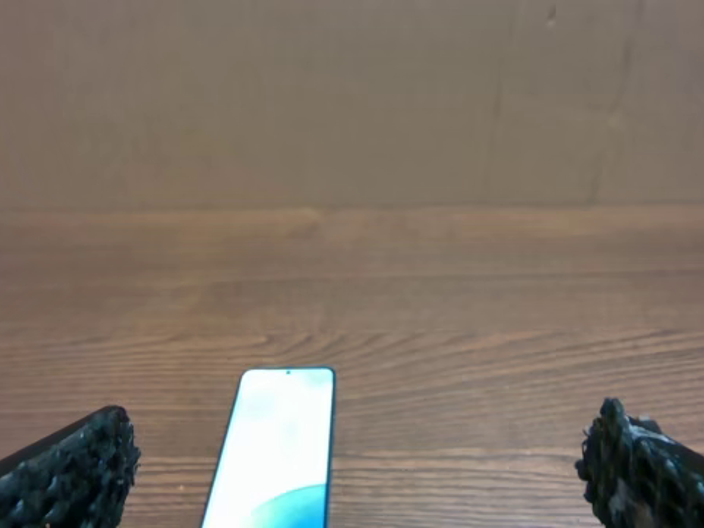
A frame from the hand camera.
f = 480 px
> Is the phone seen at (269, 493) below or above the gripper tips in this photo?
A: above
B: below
B: below
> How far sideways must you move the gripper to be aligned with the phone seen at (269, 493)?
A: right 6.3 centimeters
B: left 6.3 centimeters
B: left 6.3 centimeters
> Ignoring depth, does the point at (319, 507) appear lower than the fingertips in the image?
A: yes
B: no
A: yes
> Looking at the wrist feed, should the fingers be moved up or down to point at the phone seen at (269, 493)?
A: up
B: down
B: down
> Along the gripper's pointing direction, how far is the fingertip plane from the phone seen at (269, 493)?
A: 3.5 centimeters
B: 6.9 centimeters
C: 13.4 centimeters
C: 13.4 centimeters
